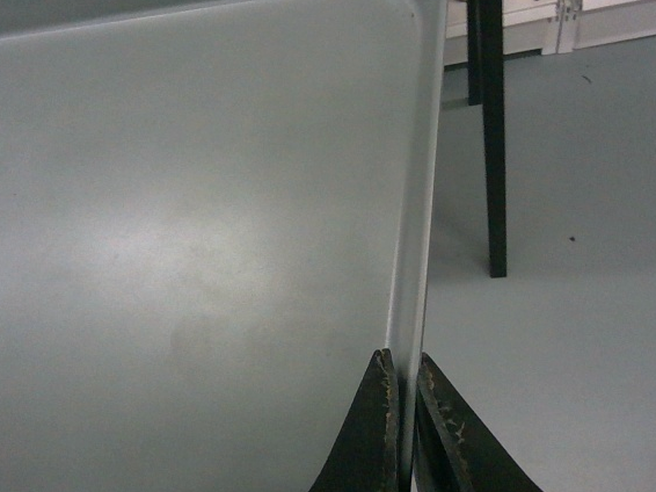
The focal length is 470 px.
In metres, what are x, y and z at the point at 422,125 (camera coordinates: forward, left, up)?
(0.126, -0.026, 0.032)

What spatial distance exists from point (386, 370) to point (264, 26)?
0.409 feet

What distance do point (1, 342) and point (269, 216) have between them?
0.272 feet

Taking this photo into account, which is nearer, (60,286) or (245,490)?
(245,490)

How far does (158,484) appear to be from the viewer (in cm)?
10.6

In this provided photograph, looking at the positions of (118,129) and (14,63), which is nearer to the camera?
(118,129)

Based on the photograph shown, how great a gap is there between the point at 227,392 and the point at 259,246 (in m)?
0.04

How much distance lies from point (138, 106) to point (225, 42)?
3.5cm

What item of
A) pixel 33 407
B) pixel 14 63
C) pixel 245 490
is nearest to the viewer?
pixel 245 490

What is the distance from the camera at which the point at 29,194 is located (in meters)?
0.15

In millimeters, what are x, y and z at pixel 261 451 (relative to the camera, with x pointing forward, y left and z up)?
(103, 15, -46)

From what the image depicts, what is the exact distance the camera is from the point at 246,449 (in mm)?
104

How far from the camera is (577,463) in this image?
0.79 meters

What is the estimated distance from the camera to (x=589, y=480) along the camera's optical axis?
2.531ft

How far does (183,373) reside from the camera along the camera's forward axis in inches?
4.50

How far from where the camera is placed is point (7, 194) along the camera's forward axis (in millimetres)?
155

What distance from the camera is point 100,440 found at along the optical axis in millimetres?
114

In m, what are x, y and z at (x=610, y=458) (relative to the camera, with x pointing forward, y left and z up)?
(0.776, -0.495, -0.374)

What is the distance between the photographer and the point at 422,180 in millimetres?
119

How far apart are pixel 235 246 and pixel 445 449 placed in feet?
0.25

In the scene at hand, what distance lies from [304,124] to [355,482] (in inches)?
3.91

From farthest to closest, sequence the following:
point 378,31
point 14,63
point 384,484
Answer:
point 14,63 > point 378,31 > point 384,484
